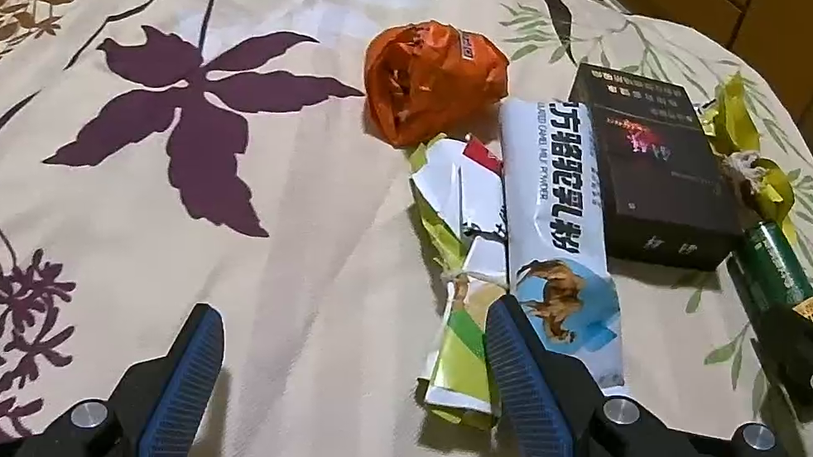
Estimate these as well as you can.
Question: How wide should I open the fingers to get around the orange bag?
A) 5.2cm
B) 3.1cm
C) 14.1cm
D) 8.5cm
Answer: A)

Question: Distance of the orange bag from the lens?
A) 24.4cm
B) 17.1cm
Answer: B)

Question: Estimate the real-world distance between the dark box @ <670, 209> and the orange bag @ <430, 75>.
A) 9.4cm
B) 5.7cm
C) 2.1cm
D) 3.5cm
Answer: A)

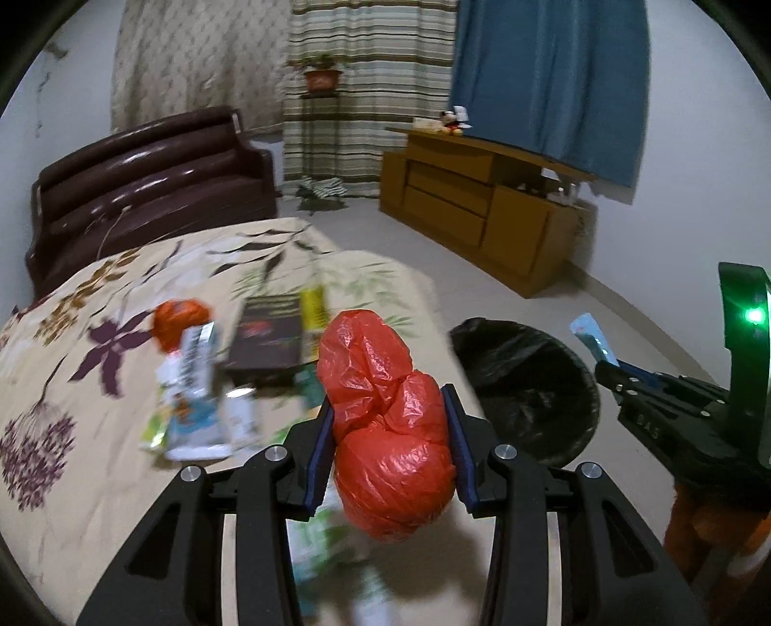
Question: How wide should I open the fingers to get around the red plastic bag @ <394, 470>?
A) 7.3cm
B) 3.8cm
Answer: B)

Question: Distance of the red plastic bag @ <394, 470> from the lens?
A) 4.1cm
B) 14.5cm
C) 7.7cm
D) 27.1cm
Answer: C)

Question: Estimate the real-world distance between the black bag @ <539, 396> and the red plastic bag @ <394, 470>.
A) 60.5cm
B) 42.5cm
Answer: B)

